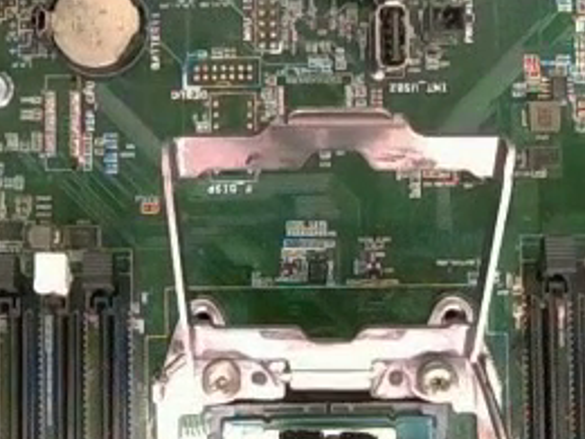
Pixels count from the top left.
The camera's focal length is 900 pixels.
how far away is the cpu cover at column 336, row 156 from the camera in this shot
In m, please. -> 0.200
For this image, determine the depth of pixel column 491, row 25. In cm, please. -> 20.0
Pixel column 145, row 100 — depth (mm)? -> 200
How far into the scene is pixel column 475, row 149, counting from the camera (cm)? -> 19.9
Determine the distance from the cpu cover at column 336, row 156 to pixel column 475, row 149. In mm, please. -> 31
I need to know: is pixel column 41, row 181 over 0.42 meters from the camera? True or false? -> False.
